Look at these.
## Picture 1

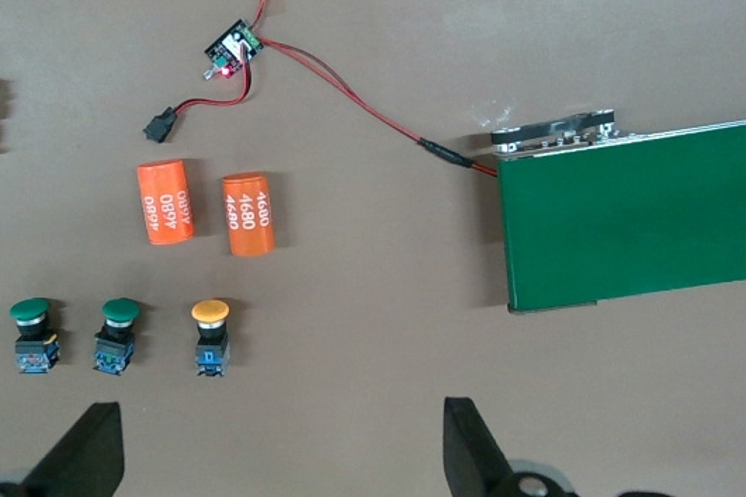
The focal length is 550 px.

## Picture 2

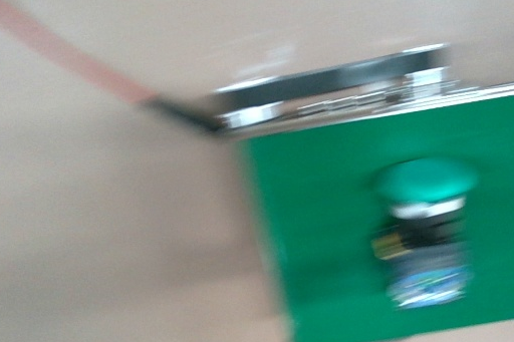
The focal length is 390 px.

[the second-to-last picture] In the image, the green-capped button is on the left.
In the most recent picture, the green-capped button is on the right.
